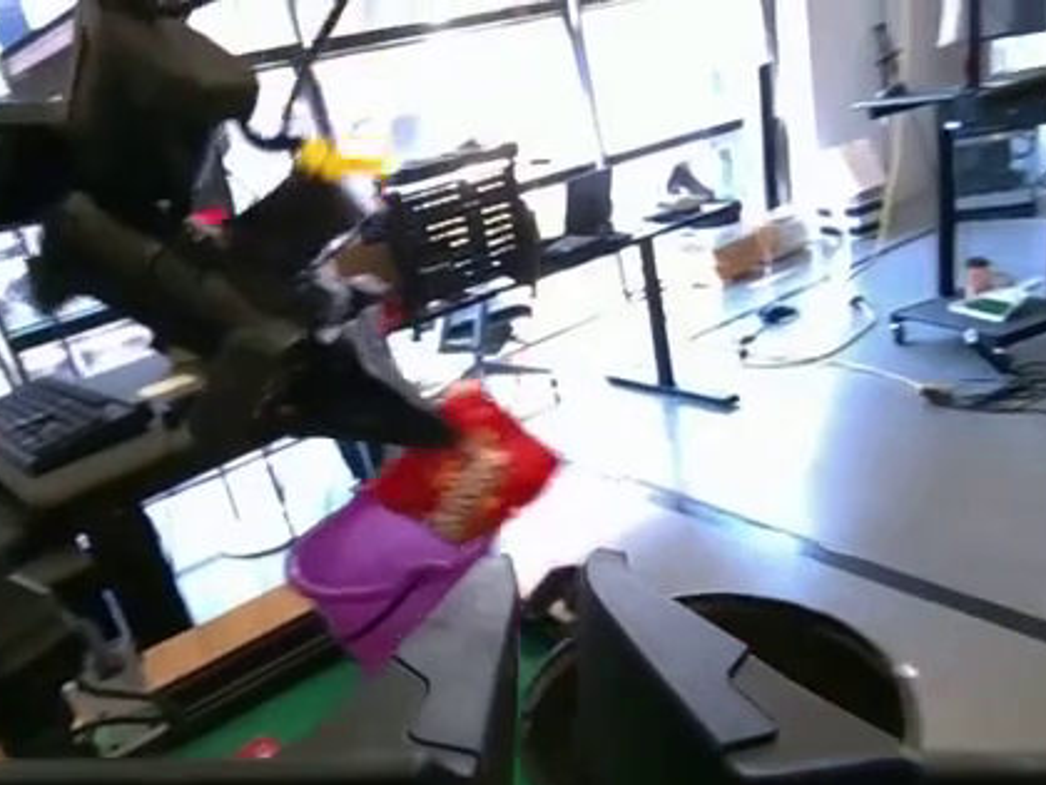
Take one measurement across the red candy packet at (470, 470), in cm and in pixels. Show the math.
True span: about 6.9 cm
Endpoints: (426, 522), (514, 420)
Span in the image = sqrt((514 - 426)^2 + (522 - 420)^2) = 135 px
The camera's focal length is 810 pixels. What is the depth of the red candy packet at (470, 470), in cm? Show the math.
Distance from the camera = focal length * true span / span in the image = 810 * 6.9 / 135 = 41.4 cm
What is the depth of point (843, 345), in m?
3.562
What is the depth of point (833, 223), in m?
5.198
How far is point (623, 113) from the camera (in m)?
4.609
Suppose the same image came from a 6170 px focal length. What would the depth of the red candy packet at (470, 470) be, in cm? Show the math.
Distance from the camera = focal length * true span / span in the image = 6170 * 6.9 / 135 = 315.4 cm
